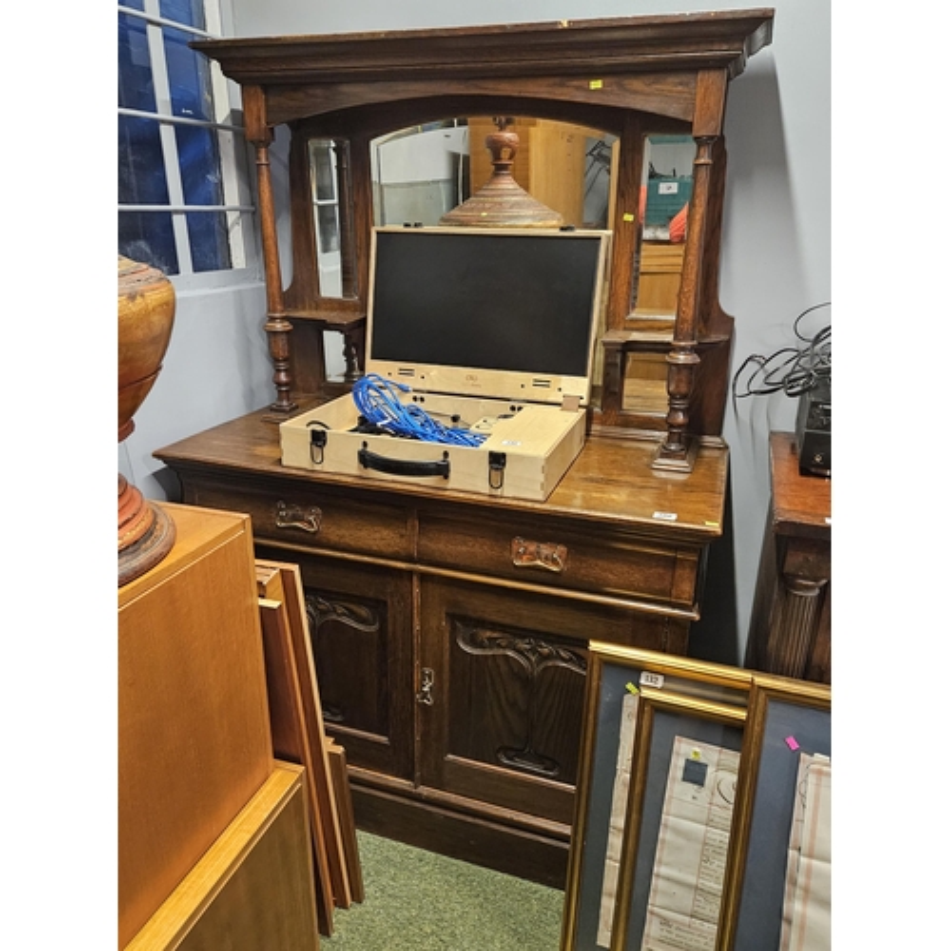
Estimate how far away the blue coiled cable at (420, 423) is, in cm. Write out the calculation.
Endpoints: (351, 390), (486, 440)
True size ≈ 28.3 cm
Size in pixels = √((486 - 351)² + (440 - 390)²) = 144 px
Focal length ≈ 740 px
Depth = focal length × true size / size in pixels = 740 × 28.3 / 144 = 145.4 cm
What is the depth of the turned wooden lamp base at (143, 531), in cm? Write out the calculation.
Endpoints: (120, 473), (120, 588)
True size ≈ 11.1 cm
Size in pixels = 588 - 473 = 115 px
Depth = focal length × true size / size in pixels = 740 × 11.1 / 115 = 71.4 cm
